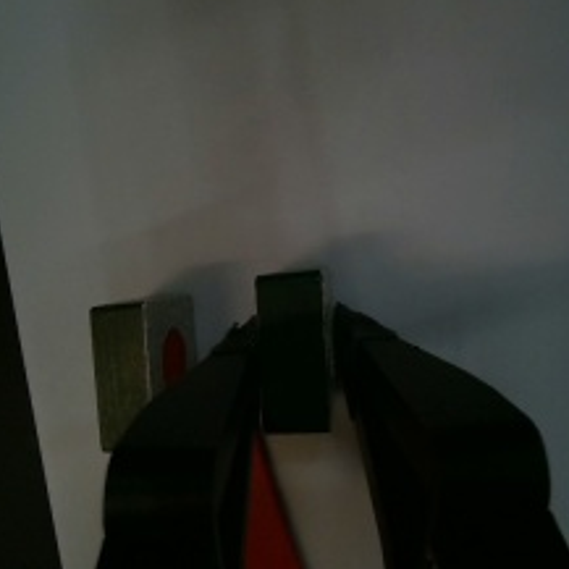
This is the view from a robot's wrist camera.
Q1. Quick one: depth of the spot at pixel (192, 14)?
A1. 16.2 centimeters

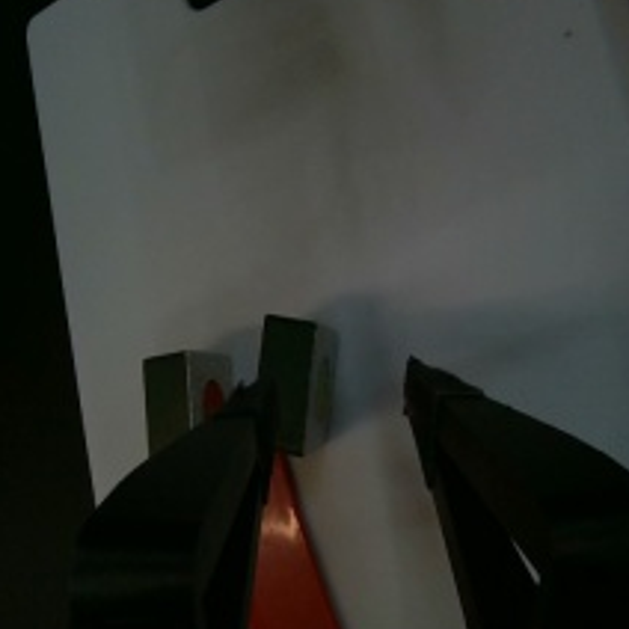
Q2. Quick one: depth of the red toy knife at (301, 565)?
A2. 19.2 centimeters

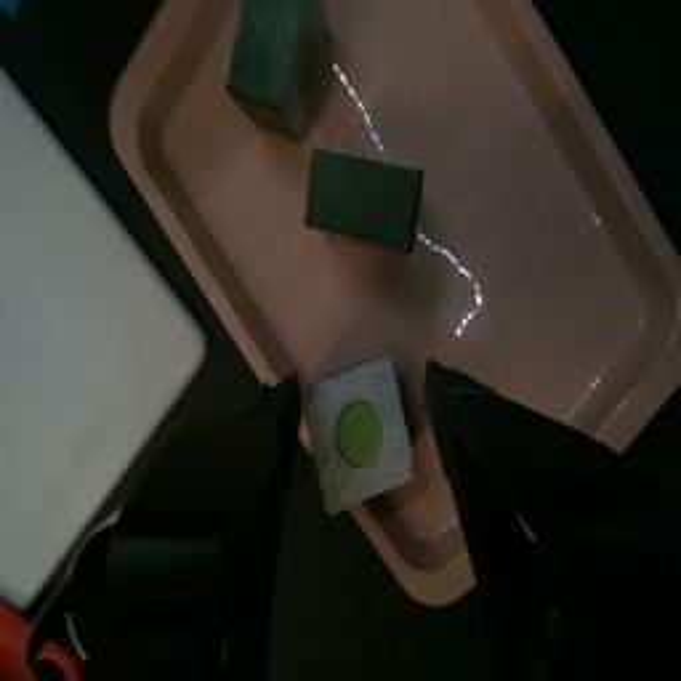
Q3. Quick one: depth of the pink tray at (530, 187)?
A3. 16.4 centimeters

